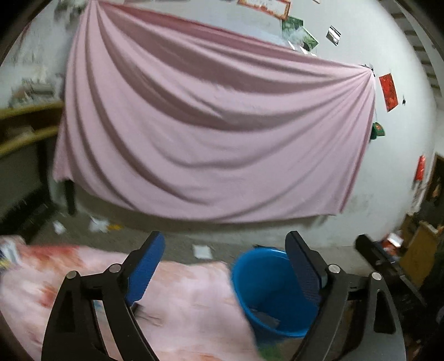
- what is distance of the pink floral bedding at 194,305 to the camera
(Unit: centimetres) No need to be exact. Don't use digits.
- twenty-one centimetres
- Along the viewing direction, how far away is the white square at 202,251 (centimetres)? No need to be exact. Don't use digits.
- ninety-seven centimetres
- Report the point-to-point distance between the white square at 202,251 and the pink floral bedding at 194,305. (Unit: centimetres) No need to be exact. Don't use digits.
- eighty centimetres
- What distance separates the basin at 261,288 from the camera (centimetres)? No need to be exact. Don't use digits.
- forty-seven centimetres
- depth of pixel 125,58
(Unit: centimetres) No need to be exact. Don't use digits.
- fifty-one centimetres
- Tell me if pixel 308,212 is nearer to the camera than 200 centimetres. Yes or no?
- yes
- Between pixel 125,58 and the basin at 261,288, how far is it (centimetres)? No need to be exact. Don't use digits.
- one hundred six centimetres
